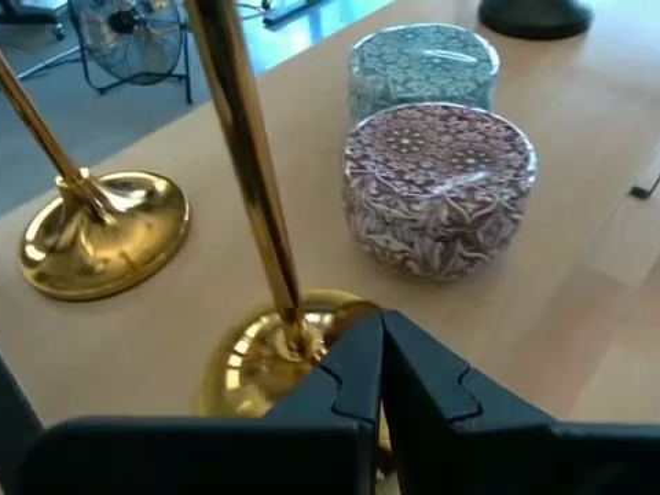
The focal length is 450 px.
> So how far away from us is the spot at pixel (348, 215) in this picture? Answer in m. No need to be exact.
Roughly 0.15 m.
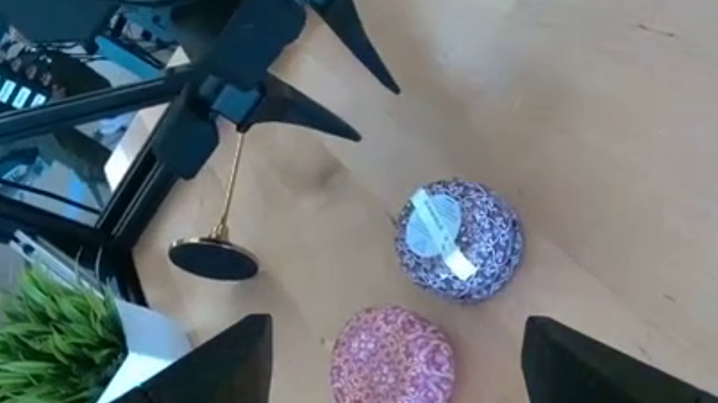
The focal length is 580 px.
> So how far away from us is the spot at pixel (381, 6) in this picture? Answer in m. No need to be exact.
Roughly 0.46 m.
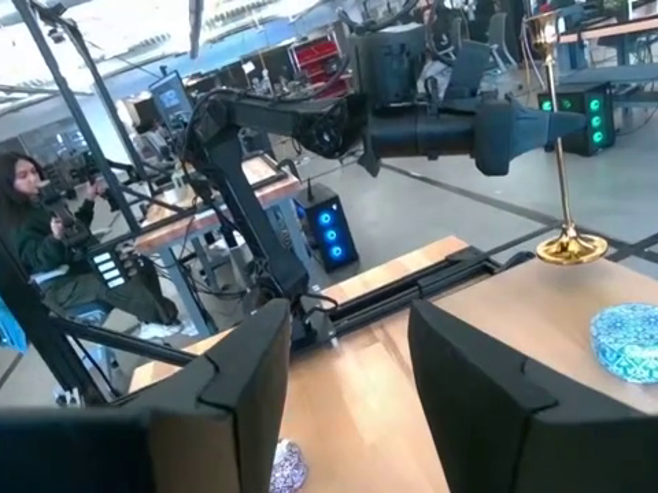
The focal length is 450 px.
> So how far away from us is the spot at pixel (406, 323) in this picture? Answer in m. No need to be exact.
Roughly 0.77 m.
